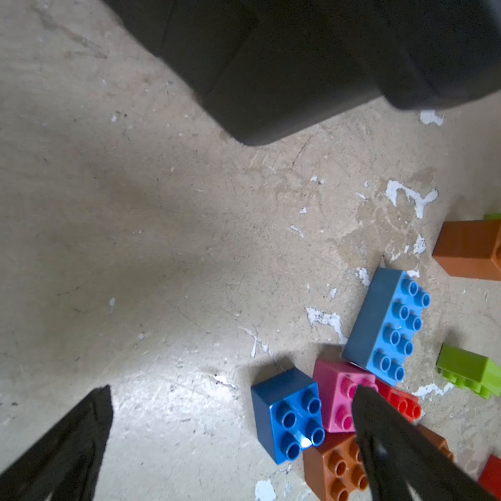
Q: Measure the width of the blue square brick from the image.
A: 35 mm
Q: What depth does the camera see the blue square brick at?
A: 140 mm
